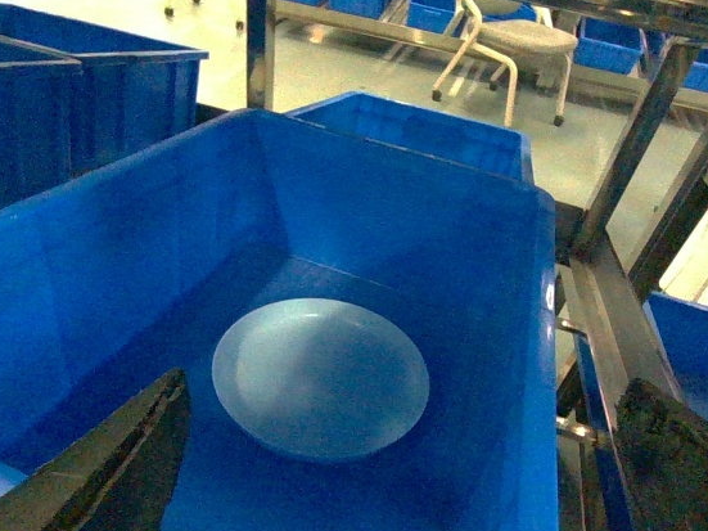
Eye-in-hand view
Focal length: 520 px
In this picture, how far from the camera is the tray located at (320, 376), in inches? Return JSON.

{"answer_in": 18.2}

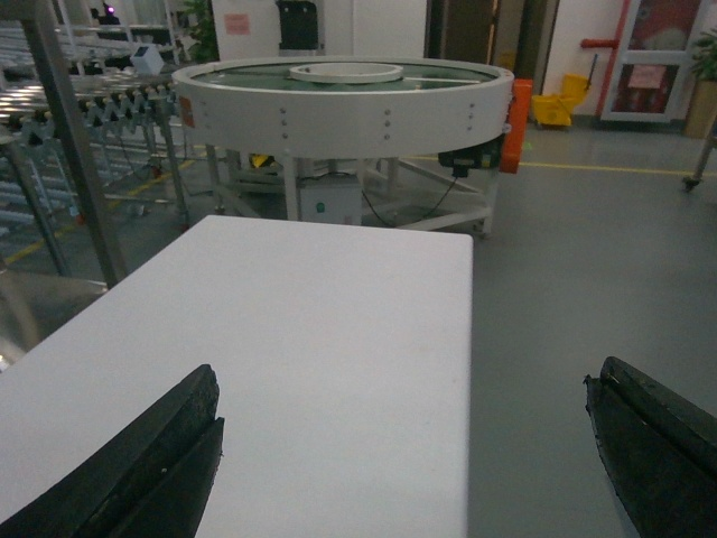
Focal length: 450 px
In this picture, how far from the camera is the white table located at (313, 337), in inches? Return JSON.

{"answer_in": 20.8}

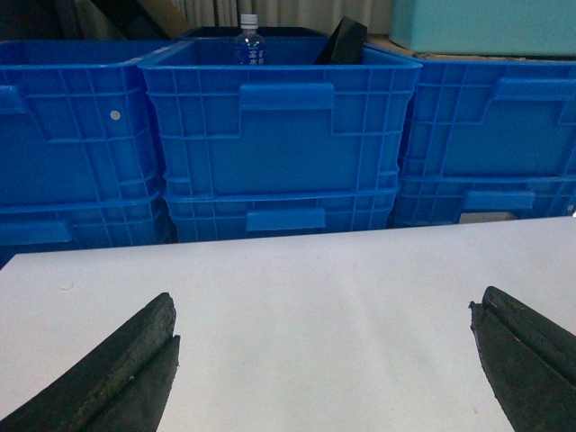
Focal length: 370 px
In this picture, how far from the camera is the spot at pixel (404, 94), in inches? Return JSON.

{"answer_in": 16.7}

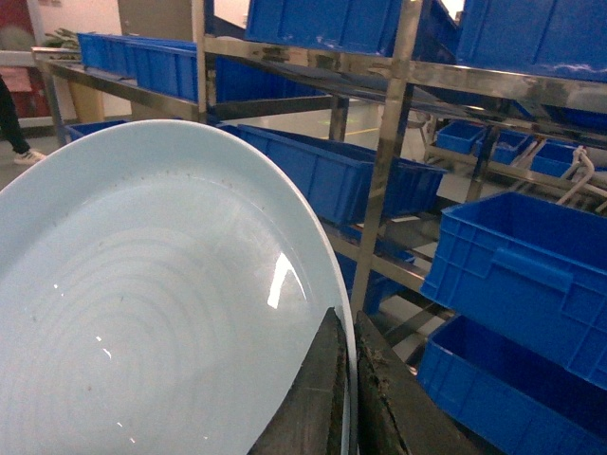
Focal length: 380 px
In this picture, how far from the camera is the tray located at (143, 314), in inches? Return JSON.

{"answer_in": 5.2}

